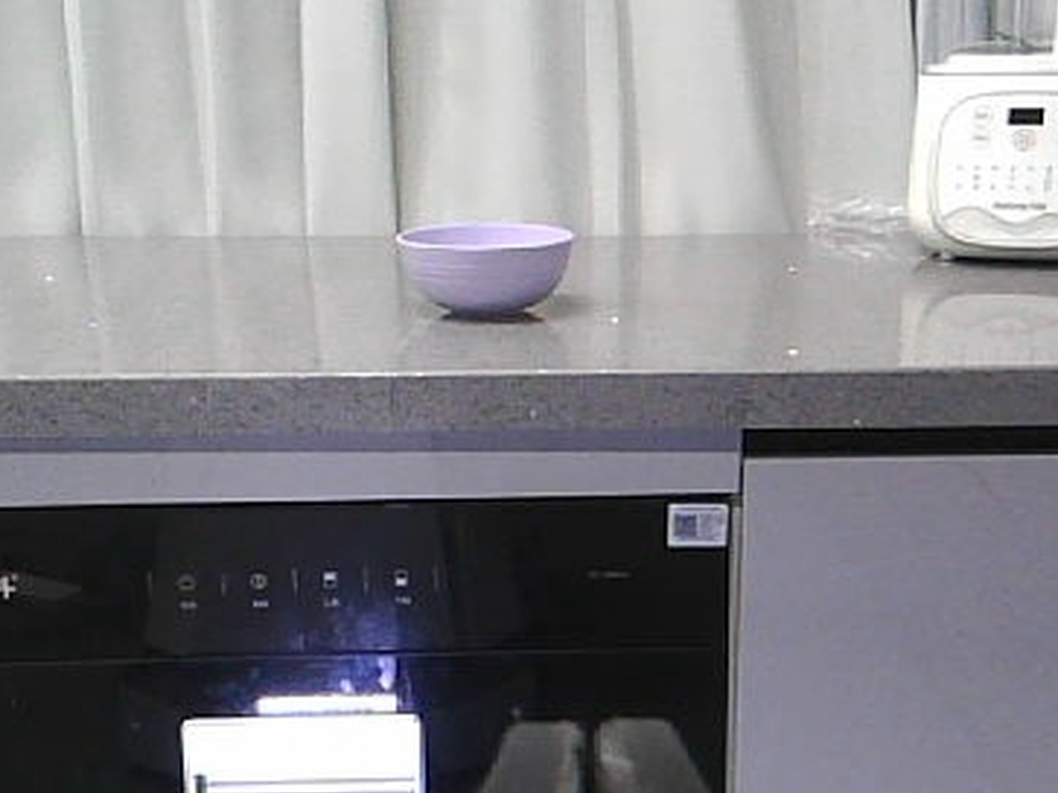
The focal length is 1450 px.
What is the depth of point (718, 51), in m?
1.479
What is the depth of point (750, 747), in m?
1.018
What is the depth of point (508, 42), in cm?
148.1
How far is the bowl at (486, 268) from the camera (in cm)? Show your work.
Physical size ≈ 11.6 cm
Edge pixels: (406, 268), (563, 268)
Size in the image = 563 − 406 = 157 px
Distance = focal length × physical size ÷ size in the image = 1450 × 11.6 ÷ 157 = 107.1 cm
